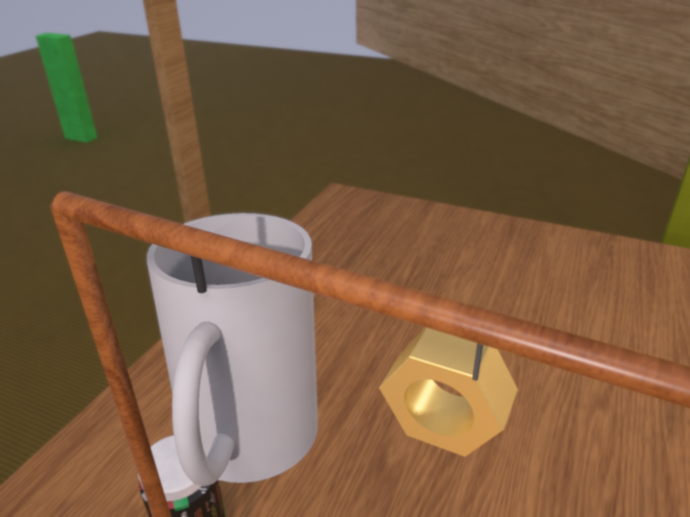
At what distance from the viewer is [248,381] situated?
24.9 centimetres

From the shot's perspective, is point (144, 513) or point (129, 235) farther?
point (144, 513)

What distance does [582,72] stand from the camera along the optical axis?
302.3 centimetres

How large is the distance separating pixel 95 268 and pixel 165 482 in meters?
0.304

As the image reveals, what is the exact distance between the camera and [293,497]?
1.994 ft

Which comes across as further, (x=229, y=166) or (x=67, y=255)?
(x=229, y=166)

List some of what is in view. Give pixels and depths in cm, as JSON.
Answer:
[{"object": "nut", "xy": [443, 408], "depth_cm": 21.1}]

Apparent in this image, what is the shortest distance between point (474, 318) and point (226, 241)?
0.297 ft

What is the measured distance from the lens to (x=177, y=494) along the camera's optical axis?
0.490 metres

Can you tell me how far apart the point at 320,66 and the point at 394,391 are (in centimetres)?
457.6

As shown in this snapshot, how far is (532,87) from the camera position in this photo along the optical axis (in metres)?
3.367

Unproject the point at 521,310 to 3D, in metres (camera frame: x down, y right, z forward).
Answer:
(0.079, 0.269, 0.872)

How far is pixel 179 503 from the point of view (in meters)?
0.496

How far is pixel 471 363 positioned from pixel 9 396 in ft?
5.668

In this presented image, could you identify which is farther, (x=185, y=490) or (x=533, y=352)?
(x=185, y=490)

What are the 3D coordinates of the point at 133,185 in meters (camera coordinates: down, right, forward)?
(-0.345, -1.001, 2.704)

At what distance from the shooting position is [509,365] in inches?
30.36

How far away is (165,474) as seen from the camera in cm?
49.9
